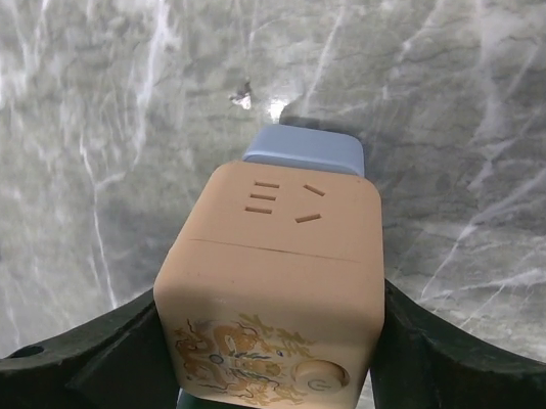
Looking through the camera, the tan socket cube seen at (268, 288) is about 3.8 inches away.
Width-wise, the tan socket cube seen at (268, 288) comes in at 2.2 inches.
